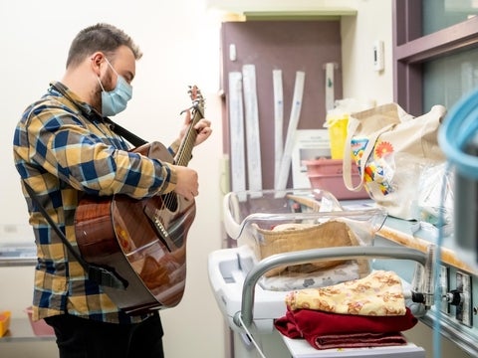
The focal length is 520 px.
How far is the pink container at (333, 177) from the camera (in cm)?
198.9
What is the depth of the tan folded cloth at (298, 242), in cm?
126.6
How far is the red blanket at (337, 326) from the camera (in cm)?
94.4
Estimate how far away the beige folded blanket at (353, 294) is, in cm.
98.3
